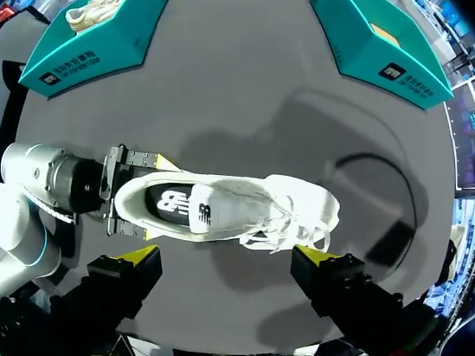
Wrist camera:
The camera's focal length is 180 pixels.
Seen from in front of a backlit sign showing this photo, does the shoe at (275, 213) appear to the left or right of the dark insole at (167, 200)?
a: left
b: right
b
In a photo editor, should I drag the shoe left or right to bring it horizontally closer to the dark insole?
a: left
b: right
a
